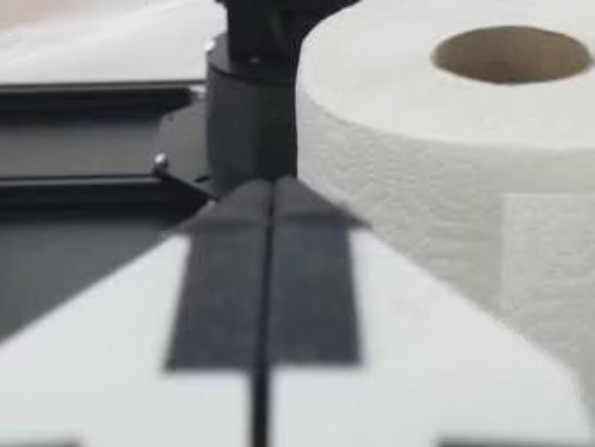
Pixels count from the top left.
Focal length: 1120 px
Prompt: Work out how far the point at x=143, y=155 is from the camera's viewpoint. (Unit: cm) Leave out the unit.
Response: 89.5

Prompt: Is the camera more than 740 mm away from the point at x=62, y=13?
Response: yes

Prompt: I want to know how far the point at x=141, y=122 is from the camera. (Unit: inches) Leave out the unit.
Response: 37.5

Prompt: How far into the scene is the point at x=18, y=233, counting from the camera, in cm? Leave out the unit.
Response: 77.7

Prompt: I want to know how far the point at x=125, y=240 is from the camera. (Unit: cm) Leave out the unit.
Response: 76.6

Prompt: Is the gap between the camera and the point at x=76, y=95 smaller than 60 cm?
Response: no

